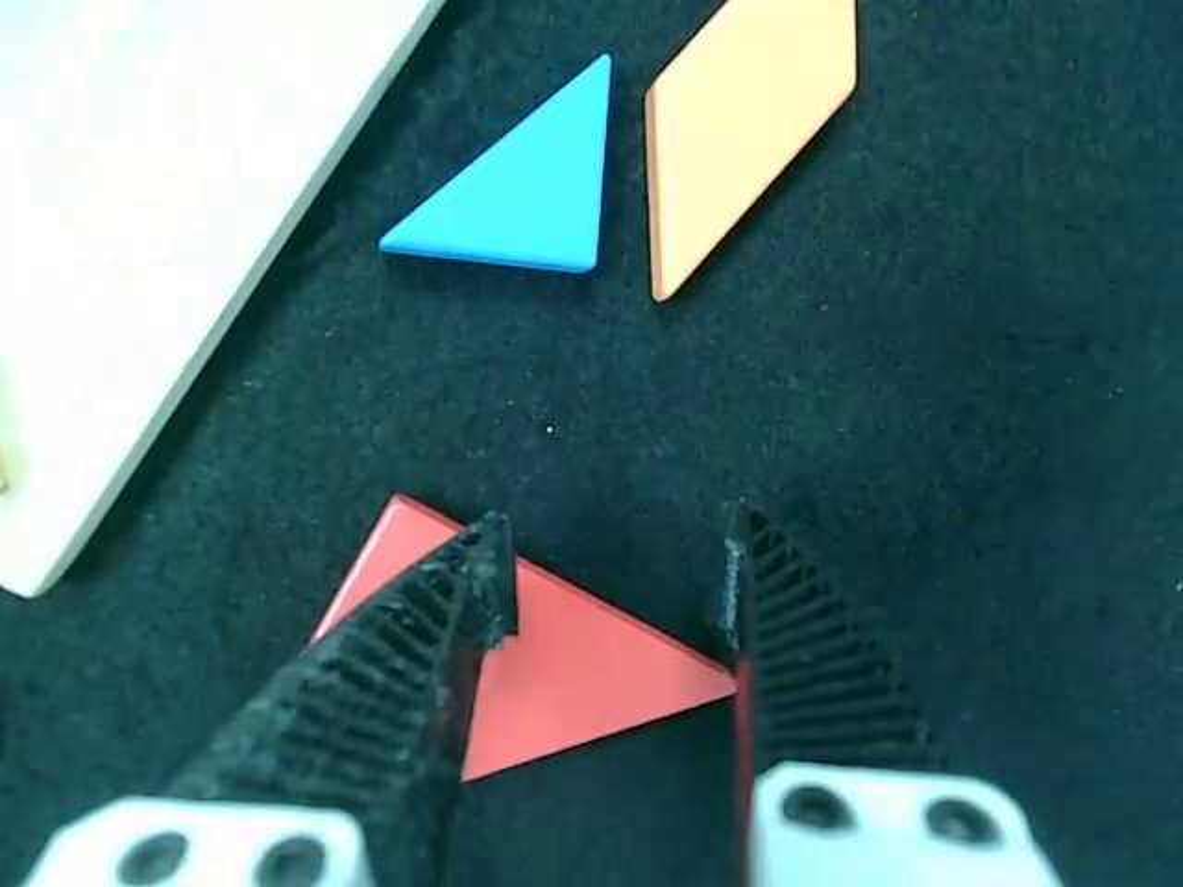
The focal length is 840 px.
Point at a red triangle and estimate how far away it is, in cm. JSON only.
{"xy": [585, 673], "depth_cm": 14.3}
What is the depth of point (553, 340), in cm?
14.4
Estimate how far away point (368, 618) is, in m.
0.105
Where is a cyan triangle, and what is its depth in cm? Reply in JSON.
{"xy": [520, 207], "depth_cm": 13.4}
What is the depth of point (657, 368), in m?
0.147
